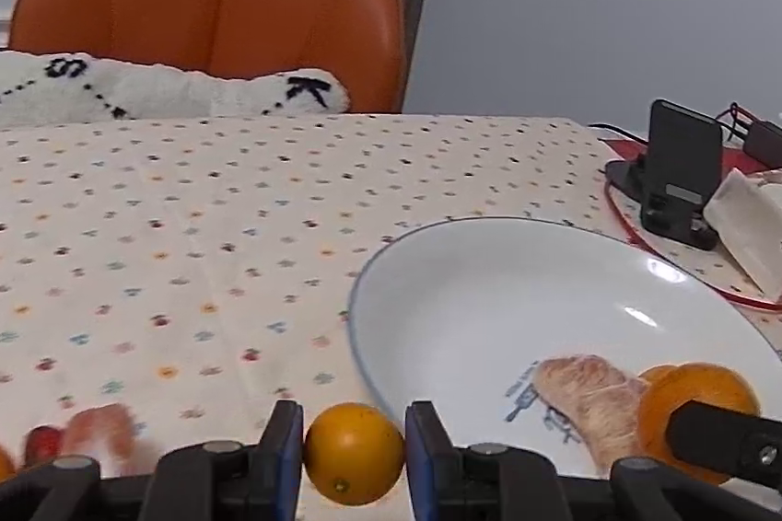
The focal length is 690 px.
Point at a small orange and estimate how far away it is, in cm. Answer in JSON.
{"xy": [355, 451], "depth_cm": 14.0}
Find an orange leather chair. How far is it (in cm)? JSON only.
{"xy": [217, 0], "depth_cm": 79.9}
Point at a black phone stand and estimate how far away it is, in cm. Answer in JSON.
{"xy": [679, 184], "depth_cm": 47.6}
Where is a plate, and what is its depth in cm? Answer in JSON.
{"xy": [716, 304], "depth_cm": 32.0}
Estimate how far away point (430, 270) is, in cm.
32.5
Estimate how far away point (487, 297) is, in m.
0.34
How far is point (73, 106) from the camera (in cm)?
68.4
